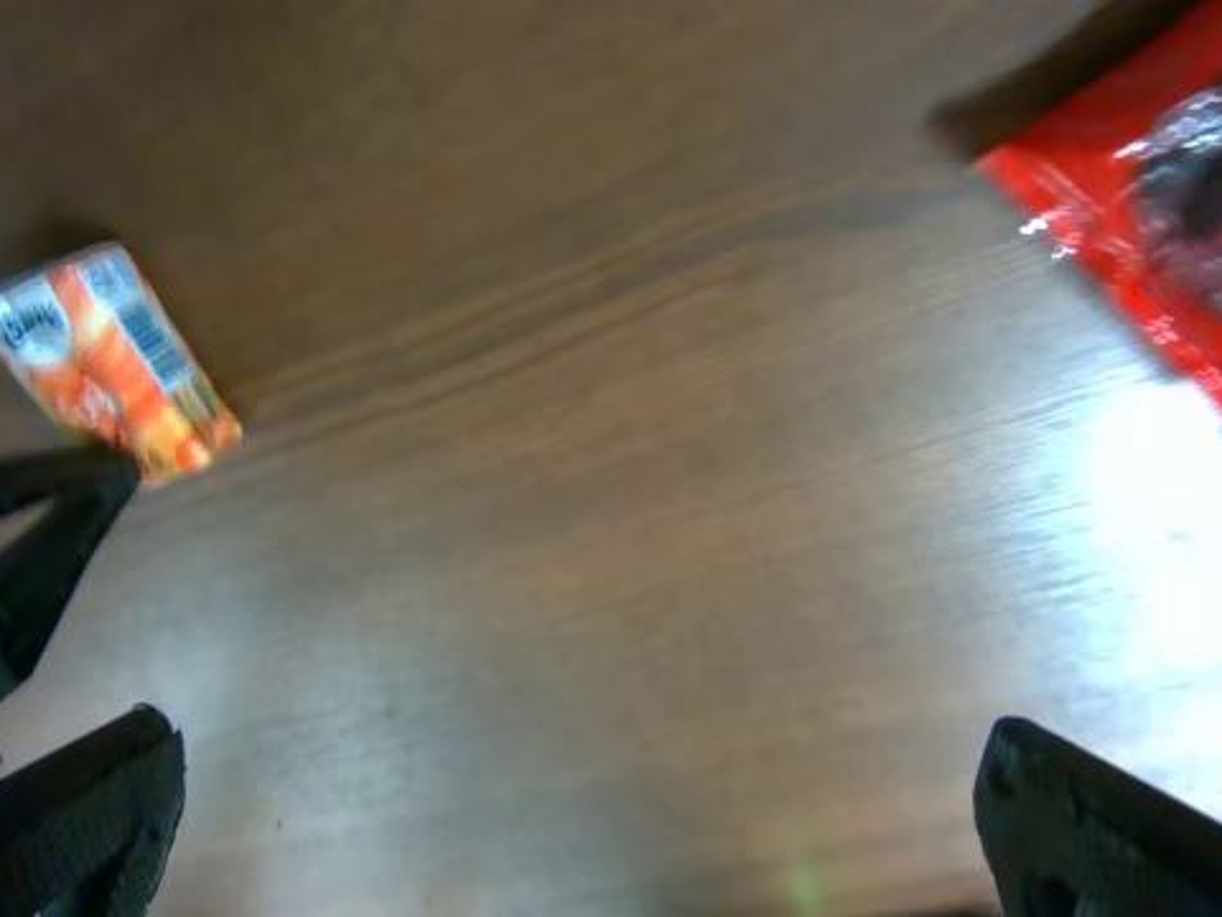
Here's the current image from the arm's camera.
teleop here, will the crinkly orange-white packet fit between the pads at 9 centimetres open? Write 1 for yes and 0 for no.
1
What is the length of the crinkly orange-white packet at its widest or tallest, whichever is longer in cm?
8 centimetres.
